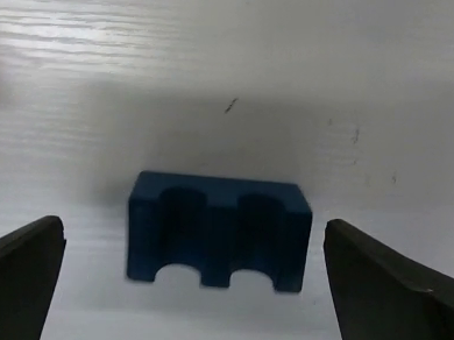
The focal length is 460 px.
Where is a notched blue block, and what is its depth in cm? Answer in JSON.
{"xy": [218, 226], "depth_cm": 14.6}
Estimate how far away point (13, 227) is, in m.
0.176
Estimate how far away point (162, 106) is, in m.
0.162
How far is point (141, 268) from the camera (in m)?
0.150
